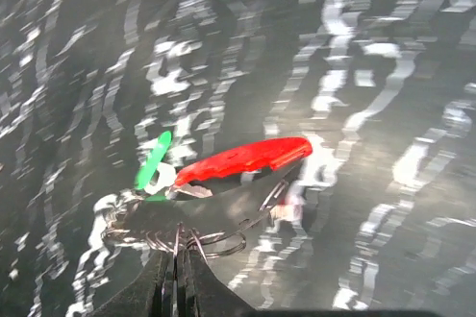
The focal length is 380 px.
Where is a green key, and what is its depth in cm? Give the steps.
Pixel: (144, 175)
Edge pixels: (137, 189), (169, 131)
Size in the image = sqrt((169 - 137)^2 + (189 - 131)^2) = 66 px
Real size ≈ 5.3 cm
Depth = focal length * real size / size in the image = 380 * 5.3 / 66 = 30.5 cm
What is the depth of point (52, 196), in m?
0.337
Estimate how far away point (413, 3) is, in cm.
23.6
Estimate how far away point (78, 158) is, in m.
0.324
